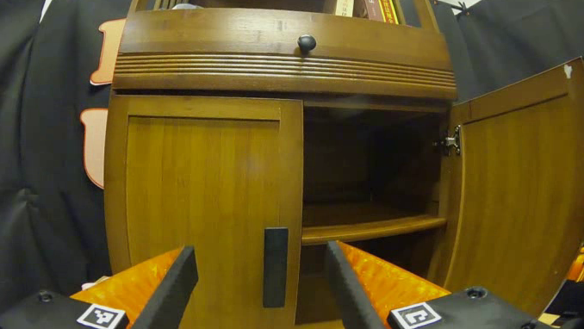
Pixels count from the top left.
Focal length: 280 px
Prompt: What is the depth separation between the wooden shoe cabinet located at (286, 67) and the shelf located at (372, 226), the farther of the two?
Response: 8.3 cm

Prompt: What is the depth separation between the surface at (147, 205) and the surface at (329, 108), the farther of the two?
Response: 6.4 cm

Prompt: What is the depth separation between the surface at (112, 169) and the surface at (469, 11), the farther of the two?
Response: 68.5 cm

